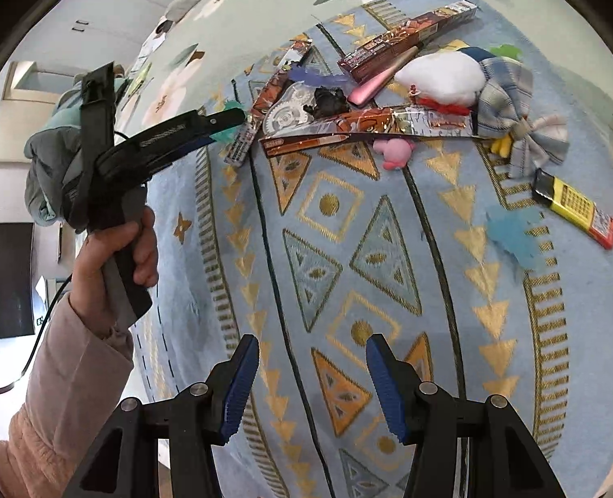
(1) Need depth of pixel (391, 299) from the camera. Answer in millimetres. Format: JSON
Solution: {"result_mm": 157}
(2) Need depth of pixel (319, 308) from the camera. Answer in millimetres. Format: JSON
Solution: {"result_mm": 182}
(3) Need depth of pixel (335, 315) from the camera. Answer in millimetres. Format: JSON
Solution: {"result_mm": 175}
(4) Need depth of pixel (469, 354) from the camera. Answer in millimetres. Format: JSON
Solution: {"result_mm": 125}
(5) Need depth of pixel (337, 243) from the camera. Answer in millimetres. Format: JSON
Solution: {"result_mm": 179}
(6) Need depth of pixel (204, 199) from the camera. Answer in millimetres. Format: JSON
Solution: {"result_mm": 260}
